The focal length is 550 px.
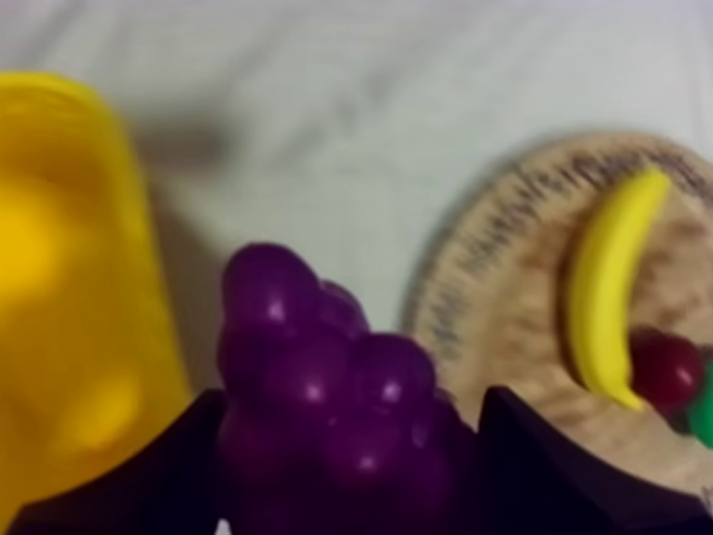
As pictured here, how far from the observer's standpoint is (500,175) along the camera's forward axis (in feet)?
1.13

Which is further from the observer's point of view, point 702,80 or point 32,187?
point 702,80

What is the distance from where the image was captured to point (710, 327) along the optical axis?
0.35m

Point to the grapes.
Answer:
(328,384)

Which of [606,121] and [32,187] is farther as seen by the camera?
[606,121]

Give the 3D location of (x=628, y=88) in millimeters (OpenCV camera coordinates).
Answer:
(199, -130, 352)

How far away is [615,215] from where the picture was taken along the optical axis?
326 millimetres

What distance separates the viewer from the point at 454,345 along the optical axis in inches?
13.25

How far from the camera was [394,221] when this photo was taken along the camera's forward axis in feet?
1.12

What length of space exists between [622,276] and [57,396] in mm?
370

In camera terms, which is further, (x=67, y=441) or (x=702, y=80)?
(x=702, y=80)

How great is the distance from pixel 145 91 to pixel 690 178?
39.2cm

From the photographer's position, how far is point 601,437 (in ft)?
1.14

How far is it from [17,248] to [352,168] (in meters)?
0.22

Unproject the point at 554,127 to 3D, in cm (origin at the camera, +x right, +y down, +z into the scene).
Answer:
(13.4, -9.5, 34.8)

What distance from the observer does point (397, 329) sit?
0.34m

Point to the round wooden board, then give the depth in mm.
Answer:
[507,313], 342 mm

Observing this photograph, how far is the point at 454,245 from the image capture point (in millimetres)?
339

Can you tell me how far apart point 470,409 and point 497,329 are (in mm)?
54
